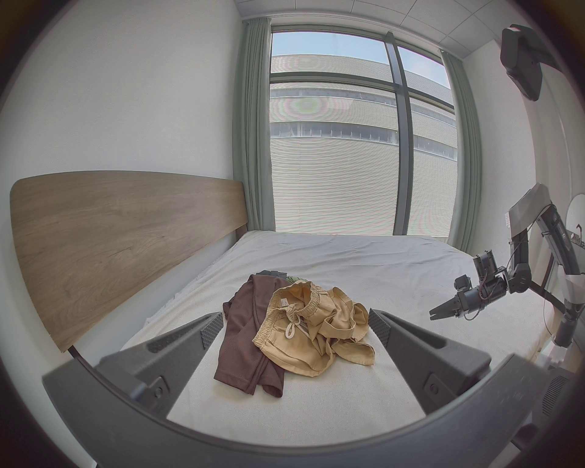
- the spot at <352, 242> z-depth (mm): 1224
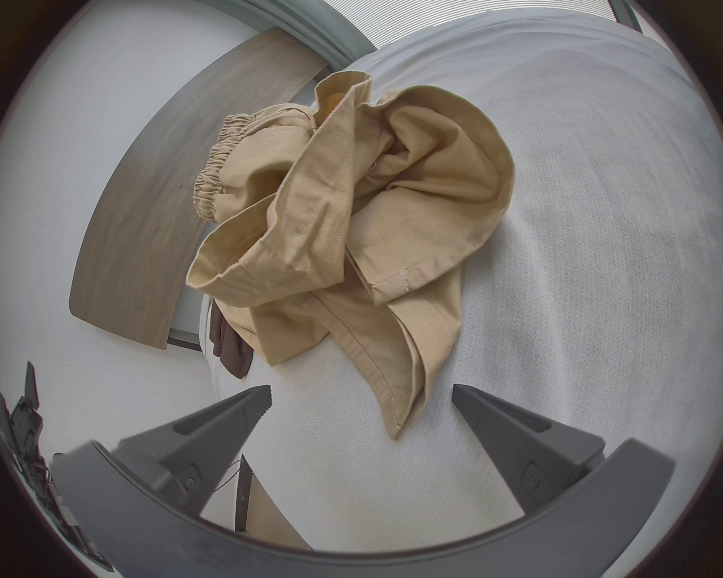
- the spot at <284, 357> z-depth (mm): 163
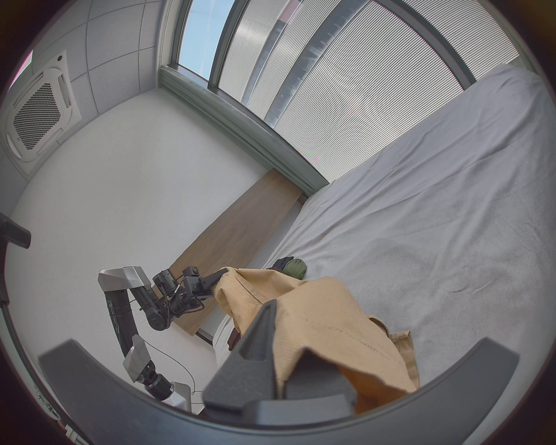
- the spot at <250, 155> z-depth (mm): 1466
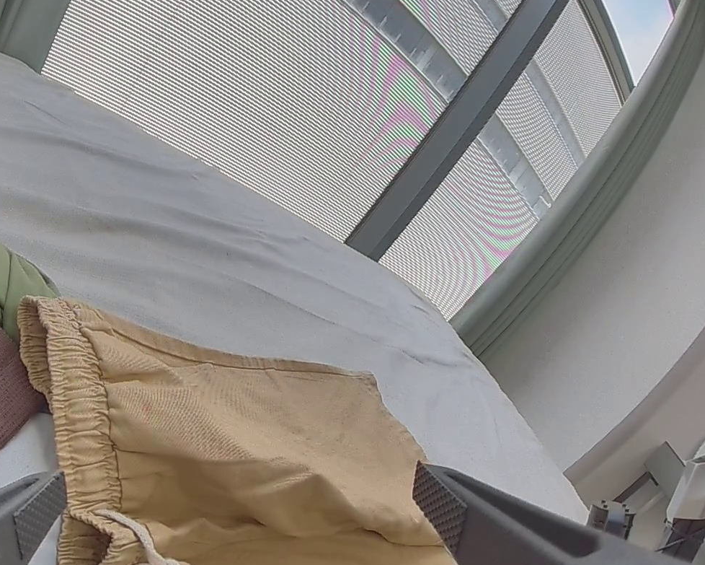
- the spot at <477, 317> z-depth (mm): 1947
